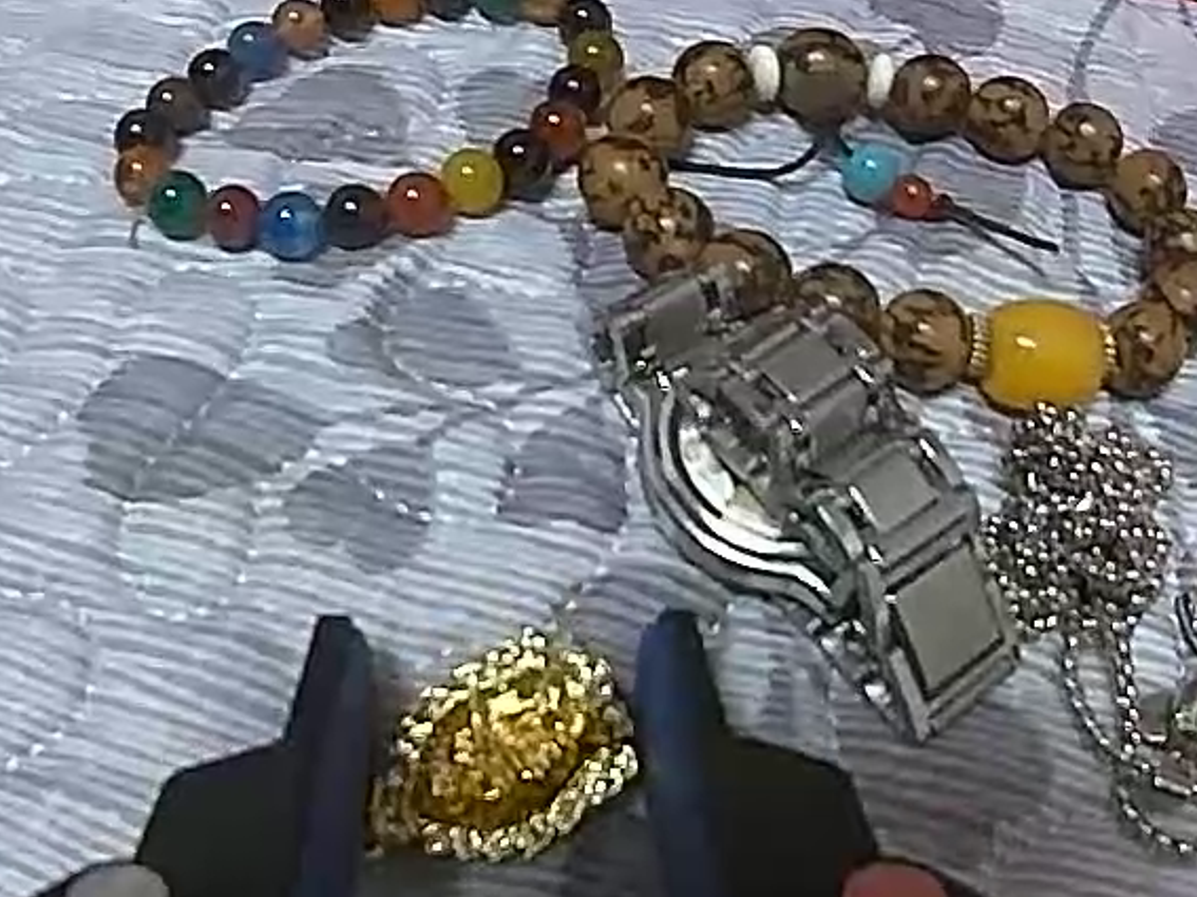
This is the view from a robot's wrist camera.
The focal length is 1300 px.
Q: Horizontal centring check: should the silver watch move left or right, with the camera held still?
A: left
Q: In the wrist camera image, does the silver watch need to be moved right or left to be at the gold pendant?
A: left
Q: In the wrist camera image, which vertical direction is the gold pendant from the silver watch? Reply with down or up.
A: down
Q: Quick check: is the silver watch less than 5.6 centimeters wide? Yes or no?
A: yes
